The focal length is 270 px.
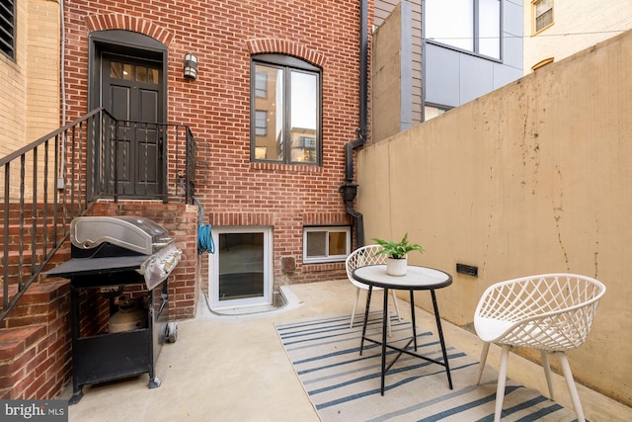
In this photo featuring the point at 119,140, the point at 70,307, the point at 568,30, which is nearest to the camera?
the point at 70,307

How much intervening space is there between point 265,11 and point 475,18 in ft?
14.3

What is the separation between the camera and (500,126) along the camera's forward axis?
7.88ft

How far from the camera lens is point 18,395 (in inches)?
55.4

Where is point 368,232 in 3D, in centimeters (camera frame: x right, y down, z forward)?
(84, 34, 433)

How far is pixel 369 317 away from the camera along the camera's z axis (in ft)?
9.68

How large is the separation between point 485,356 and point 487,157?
168 centimetres

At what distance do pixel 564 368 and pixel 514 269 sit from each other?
0.97 m

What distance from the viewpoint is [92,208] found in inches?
99.3

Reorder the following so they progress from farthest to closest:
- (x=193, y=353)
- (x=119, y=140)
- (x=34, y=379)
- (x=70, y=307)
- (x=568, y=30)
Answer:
(x=568, y=30) > (x=119, y=140) > (x=193, y=353) > (x=70, y=307) > (x=34, y=379)

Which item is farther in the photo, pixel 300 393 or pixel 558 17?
pixel 558 17

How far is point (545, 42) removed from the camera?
24.8ft

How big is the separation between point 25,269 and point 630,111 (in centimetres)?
410

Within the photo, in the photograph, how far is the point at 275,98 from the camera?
4.23m

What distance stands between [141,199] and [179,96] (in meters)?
1.45

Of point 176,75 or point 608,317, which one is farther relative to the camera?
point 176,75

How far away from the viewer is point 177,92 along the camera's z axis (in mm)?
3645

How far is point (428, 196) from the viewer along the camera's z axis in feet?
10.4

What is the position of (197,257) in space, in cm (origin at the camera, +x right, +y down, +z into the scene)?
(-150, 59, 347)

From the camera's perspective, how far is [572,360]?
190cm

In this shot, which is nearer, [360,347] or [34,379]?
[34,379]

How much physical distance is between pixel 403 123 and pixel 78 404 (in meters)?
4.44

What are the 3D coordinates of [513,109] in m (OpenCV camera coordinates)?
(1.67, -0.86, 2.30)
